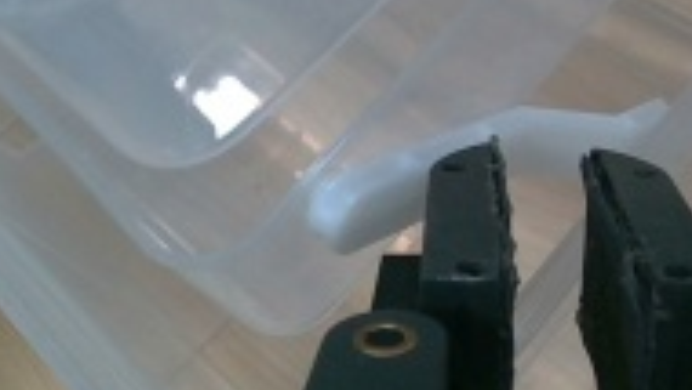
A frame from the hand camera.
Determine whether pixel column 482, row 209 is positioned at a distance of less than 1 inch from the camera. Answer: no
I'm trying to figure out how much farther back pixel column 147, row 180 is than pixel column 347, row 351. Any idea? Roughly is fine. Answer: 8 inches
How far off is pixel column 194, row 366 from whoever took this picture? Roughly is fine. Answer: 9 inches
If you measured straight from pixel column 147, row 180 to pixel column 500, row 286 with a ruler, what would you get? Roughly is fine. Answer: 8 inches
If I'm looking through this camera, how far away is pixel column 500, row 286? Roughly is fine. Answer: 3 inches
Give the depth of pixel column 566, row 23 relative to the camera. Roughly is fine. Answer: 10 inches
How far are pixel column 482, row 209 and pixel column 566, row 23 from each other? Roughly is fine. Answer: 7 inches
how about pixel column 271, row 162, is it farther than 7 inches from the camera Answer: yes
